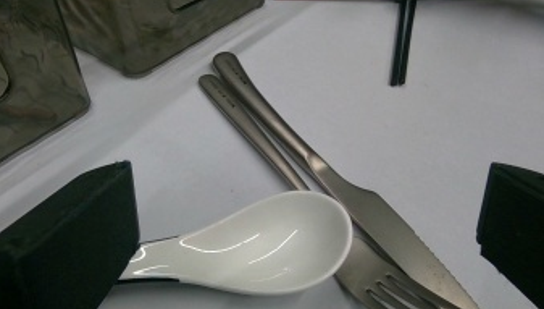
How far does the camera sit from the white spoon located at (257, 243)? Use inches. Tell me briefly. Maybe 5.7 inches.
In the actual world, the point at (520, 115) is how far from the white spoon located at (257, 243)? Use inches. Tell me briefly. About 8.3 inches, straight-line.
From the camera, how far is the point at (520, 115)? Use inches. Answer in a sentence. I'd say 9.4 inches.
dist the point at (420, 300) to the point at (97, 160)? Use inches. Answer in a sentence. I'd say 6.4 inches.
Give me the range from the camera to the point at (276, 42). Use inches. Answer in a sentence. The depth is 10.5 inches.
